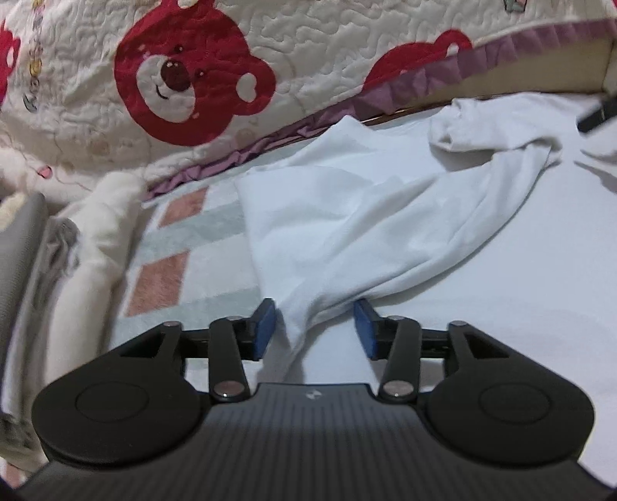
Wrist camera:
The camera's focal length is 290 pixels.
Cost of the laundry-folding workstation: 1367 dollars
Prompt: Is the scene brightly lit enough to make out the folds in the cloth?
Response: Yes, the light is good enough to see the folds in the cloth clearly.

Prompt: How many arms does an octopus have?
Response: An octopus has eight arms.

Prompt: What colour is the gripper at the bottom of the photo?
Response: Mostly black

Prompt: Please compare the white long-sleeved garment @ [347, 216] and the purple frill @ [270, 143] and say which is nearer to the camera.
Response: the white long-sleeved garment

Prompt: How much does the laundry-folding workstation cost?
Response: The laundry-folding workstation costs 1367 dollars.

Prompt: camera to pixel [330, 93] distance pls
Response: 0.360 m

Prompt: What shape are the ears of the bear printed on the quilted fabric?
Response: The bear's ears are rounded.

